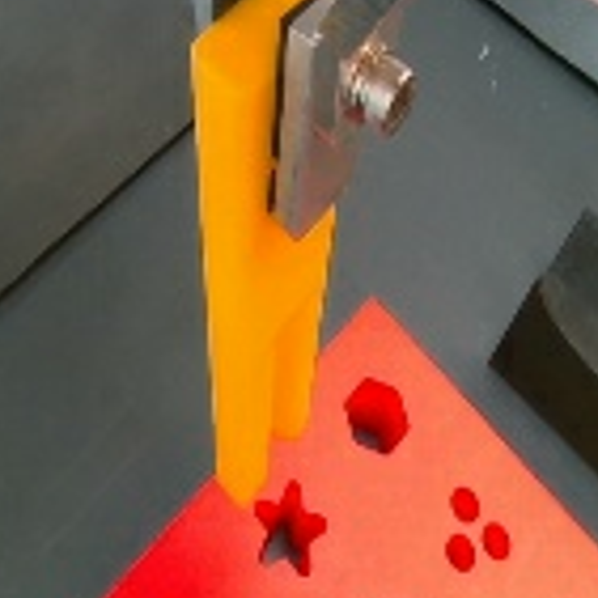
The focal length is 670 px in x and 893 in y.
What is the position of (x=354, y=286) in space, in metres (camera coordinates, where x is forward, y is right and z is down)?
(0.467, 0.037, -0.007)

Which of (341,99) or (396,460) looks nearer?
(341,99)

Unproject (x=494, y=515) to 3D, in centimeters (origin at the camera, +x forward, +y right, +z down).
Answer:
(35.9, 10.1, 8.5)

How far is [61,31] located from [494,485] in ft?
1.108

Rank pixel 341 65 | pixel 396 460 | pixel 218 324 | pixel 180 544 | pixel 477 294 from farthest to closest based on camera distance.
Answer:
pixel 477 294 → pixel 396 460 → pixel 180 544 → pixel 218 324 → pixel 341 65

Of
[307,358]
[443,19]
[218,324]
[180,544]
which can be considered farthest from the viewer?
[443,19]

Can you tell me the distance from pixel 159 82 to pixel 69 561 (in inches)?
10.23

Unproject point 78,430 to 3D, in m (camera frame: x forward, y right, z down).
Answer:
(0.399, -0.136, 0.061)

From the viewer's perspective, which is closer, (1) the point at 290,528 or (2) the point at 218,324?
(2) the point at 218,324

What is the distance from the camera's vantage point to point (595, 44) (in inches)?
22.46

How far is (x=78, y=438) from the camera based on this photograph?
1.302ft

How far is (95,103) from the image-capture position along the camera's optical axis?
449mm

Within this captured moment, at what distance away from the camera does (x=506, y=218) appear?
50.9 cm

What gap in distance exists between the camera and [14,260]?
0.427 m

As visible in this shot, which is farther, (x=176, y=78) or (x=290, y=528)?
(x=176, y=78)

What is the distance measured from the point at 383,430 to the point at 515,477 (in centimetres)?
7.6

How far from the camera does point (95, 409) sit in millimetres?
406

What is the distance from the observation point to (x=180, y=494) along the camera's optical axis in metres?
0.391

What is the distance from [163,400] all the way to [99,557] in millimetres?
82

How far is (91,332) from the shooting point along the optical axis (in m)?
0.428

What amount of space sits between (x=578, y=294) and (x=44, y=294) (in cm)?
36.5

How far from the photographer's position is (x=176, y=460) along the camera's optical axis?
1.311 feet

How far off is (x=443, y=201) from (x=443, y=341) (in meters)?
0.092
